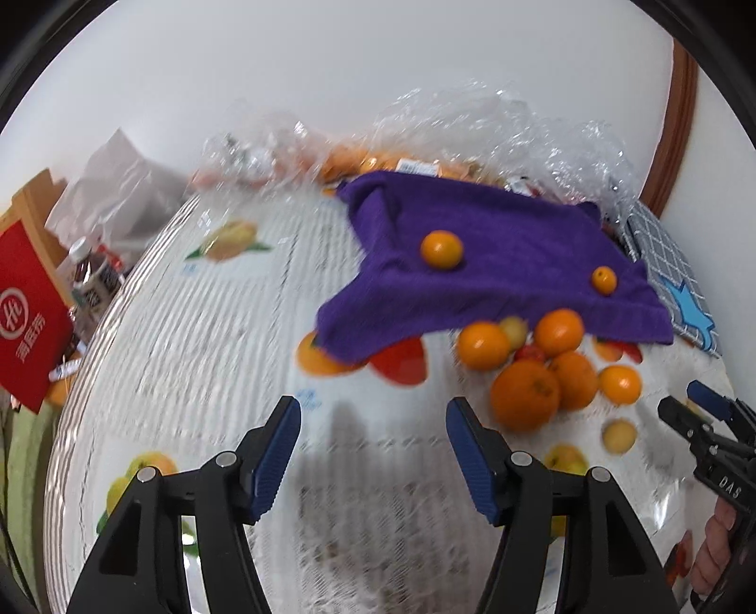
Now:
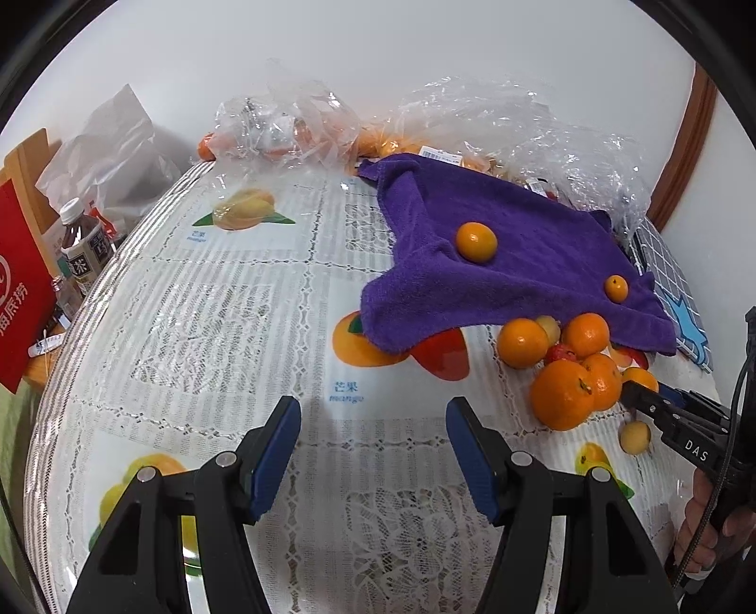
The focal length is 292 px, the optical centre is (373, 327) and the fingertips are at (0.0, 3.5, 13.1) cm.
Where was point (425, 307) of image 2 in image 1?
[381, 319]
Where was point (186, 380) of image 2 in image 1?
[178, 394]
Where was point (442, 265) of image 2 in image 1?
[389, 279]
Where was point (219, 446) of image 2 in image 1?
[202, 448]
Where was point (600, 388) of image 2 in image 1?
[569, 387]
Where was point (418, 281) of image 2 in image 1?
[366, 296]
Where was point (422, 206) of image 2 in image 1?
[386, 222]
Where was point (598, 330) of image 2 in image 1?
[568, 327]
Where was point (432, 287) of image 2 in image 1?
[380, 300]
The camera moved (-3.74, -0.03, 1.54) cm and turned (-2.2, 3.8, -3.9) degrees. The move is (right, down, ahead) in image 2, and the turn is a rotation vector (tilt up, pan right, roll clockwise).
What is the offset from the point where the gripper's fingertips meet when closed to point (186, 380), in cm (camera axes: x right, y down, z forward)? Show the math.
Match in image 1: (178, 394)
Lens distortion: too large to triangulate
Depth by eye ≈ 12.7 cm
Right of the camera ≈ -9.7 cm
Down from the camera ≈ 2.8 cm
Offset = (right, down, depth) - fingertips = (-9.7, 2.8, 12.7) - (0.0, 3.5, 13.1) = (-9.7, -0.7, -0.4) cm
Between the fingers? no
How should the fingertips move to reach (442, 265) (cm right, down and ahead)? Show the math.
Match in image 1: (389, 279)
Lens distortion: small
Corrected for the turn = (389, 279) rotated by (2.2, -3.8, 3.9) degrees = (373, 268)
Parallax in x = 373 - 442 = -69 px
Pixels from centre = 373 - 373 = 0 px
Depth = (focal length · move right - pixels from centre · move ahead) / parallax = (292 · (-3.74) - 0 · 1.54) / (-69) = (-1092.08 - 0) / (-69) = -1092.08 / (-69) = 15.8 cm
Right of the camera ≈ 3.9 cm
Down from the camera ≈ -3.5 cm
Offset = (right, down, depth) - fingertips = (3.9, -3.5, 15.8) - (0.0, 3.5, 13.1) = (3.9, -7.0, 2.7) cm
Between the fingers? no
